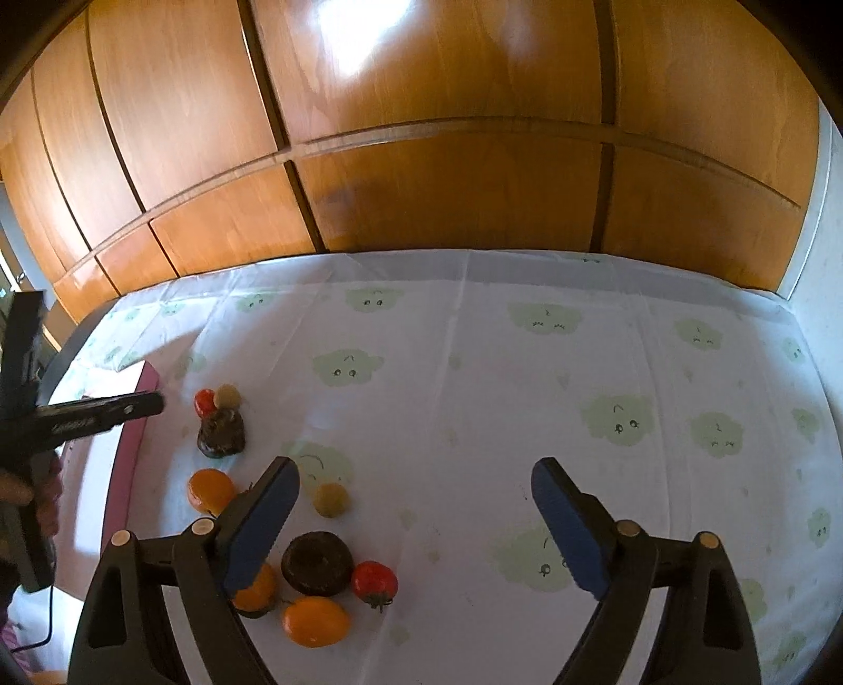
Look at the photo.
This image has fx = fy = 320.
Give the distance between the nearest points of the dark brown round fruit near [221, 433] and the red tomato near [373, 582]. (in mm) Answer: 138 mm
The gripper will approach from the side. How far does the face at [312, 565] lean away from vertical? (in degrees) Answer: 81 degrees
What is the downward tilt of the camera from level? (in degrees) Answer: 46 degrees
